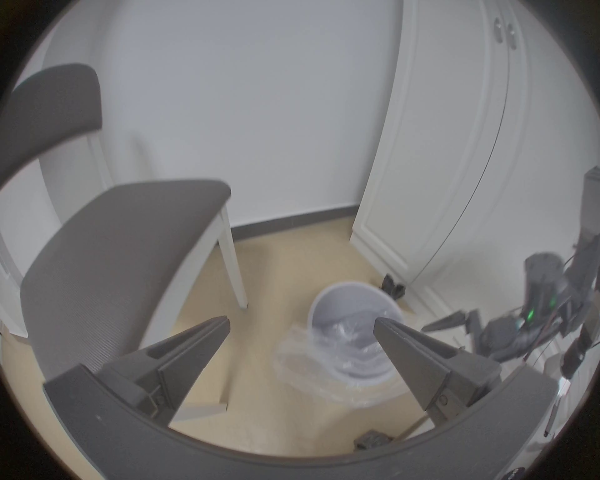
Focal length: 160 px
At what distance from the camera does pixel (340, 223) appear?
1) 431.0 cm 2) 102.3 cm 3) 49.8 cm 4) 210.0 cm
2
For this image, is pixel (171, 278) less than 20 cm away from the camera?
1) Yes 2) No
1
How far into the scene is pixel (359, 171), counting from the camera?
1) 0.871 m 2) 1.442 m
1
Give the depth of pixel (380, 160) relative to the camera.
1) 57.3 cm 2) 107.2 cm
1
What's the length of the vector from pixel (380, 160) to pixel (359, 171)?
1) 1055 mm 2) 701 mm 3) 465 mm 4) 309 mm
4
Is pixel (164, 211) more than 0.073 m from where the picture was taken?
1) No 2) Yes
2
